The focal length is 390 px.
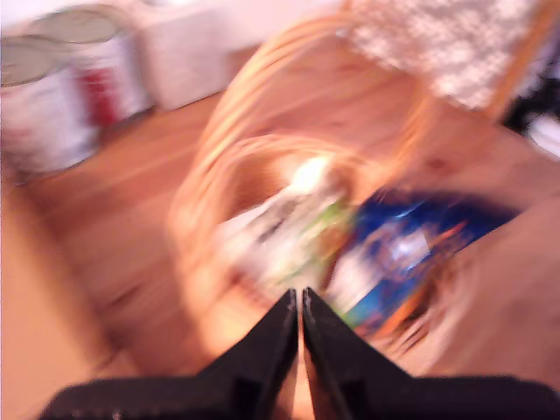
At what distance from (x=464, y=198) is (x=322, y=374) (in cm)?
43.5

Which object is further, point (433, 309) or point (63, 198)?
point (63, 198)

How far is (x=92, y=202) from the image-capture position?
1.424 feet

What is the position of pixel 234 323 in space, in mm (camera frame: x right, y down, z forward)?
(-34, 70, 257)

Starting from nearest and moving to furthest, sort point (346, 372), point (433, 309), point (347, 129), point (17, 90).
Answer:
1. point (346, 372)
2. point (433, 309)
3. point (17, 90)
4. point (347, 129)

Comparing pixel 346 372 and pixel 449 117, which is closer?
pixel 346 372

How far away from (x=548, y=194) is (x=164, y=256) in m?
0.455

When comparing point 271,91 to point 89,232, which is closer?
point 89,232

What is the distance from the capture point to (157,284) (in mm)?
371

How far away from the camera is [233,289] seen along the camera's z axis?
25.2cm

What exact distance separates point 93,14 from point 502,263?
0.546 m

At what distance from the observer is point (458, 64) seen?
0.617 meters

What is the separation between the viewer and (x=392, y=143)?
53.5 cm

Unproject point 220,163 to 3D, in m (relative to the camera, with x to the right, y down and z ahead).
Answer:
(-0.052, -0.041, 0.313)

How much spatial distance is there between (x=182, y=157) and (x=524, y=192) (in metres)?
0.422

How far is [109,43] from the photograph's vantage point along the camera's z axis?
0.463 meters

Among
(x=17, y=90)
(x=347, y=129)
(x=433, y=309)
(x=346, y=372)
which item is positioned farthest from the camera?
(x=347, y=129)

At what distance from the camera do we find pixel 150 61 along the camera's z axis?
0.506 metres

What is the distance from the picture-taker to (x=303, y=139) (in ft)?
1.147

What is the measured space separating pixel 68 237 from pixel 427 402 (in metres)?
0.421

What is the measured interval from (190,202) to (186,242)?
0.033 m

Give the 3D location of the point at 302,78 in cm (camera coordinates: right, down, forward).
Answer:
(2.6, -21.7, 63.1)

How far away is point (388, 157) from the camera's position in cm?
51.4
